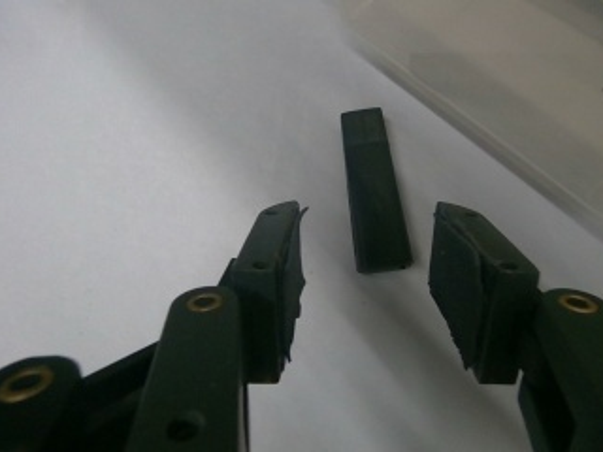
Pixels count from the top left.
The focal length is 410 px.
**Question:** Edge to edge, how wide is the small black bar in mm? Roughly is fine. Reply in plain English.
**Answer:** 16mm or so.

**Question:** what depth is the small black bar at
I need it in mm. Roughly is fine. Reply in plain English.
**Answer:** 140mm from the camera.

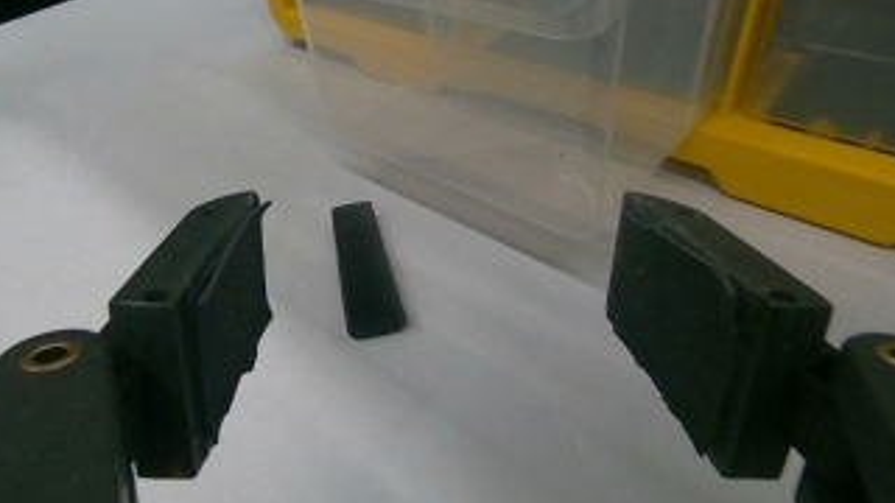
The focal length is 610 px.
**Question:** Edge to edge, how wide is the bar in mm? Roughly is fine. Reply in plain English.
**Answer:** 16mm or so.

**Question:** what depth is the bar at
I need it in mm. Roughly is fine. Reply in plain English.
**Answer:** 201mm from the camera.

